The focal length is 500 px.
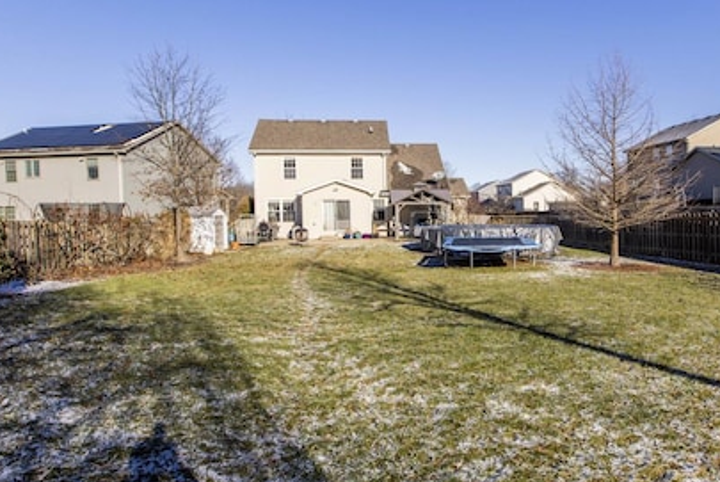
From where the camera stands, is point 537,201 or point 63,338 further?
point 537,201

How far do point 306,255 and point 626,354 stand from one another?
16.9 m

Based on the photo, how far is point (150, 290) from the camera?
41.4ft

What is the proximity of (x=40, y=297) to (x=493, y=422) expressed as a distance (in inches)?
425

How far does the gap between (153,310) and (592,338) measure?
7.76 m

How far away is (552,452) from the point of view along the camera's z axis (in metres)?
3.51

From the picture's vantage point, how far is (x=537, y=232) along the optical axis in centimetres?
1846

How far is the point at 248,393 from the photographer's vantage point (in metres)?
5.17

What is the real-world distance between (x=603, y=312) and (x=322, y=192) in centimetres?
2549

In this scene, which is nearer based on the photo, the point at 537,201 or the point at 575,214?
the point at 575,214

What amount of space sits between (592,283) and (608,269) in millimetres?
3228

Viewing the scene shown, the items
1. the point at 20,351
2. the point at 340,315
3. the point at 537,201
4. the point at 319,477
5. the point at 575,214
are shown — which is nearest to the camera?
the point at 319,477

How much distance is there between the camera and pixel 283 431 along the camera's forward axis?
427 cm

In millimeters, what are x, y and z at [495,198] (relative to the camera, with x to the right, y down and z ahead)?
(20990, -6553, 73891)

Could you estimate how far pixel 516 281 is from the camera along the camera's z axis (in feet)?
39.3

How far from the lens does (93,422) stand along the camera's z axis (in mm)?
4640

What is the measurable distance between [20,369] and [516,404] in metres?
5.54

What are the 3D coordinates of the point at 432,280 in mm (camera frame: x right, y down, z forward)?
(1964, 1023, 12844)

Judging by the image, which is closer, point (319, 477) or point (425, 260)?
point (319, 477)

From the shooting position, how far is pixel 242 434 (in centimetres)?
425

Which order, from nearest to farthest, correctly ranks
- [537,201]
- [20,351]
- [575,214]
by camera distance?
[20,351] → [575,214] → [537,201]

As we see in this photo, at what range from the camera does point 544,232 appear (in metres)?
18.6

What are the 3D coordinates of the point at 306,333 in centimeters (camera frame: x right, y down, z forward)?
(-74, 137, 758)
